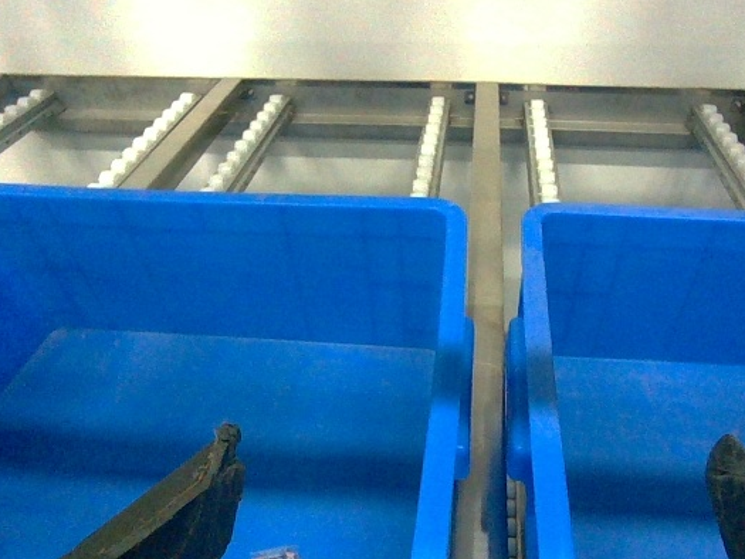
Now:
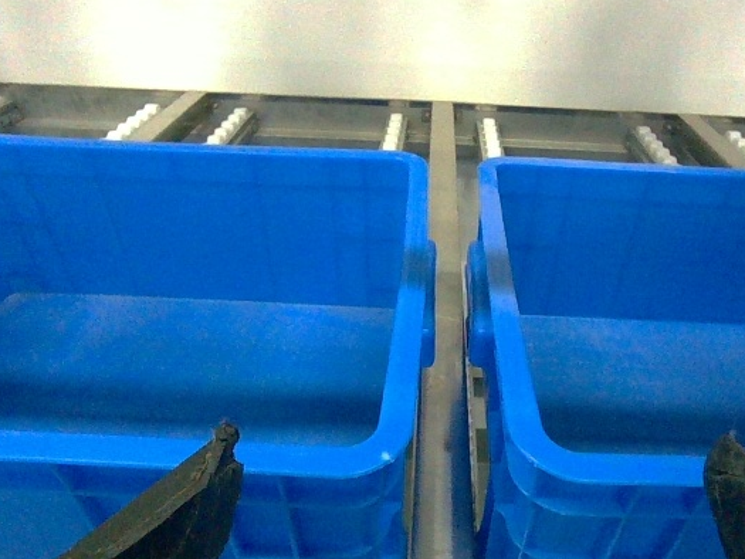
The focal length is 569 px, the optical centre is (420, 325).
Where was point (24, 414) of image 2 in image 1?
[68, 469]
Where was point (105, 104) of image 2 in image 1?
[142, 93]
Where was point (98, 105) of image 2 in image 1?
[135, 95]
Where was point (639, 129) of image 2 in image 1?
[703, 108]
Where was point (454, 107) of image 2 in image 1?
[500, 88]
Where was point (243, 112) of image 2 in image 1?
[279, 100]
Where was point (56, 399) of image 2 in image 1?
[97, 451]
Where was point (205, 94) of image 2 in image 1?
[240, 81]
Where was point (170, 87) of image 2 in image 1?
[205, 74]
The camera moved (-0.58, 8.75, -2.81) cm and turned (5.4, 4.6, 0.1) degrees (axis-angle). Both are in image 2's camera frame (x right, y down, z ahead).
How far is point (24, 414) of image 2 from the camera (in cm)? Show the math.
In image 1: (68, 469)
Lens distortion: small
Corrected for the turn = (68, 469) rotated by (-5.4, -4.6, -0.1) degrees = (-10, 538)
Shift in y = 538 - 414 = 124 px
Pixels from centre = 538 - 325 = 213 px
Depth = (focal length · move down - pixels from centre · move ahead) / shift = (569 · 8.75 - 213 · (-2.81)) / 124 = (4978.75 - (-598.53)) / 124 = 5577.28 / 124 = 45.0 cm
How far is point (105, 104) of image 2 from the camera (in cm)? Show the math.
In image 1: (142, 93)
Lens distortion: small
Corrected for the turn = (142, 93) rotated by (-5.4, -4.6, -0.1) degrees = (93, 145)
Shift in y = 145 - 104 = 41 px
Pixels from centre = 145 - 325 = -180 px
Depth = (focal length · move down - pixels from centre · move ahead) / shift = (569 · 8.75 - (-180) · (-2.81)) / 41 = (4978.75 - 505.8) / 41 = 4472.95 / 41 = 109.1 cm
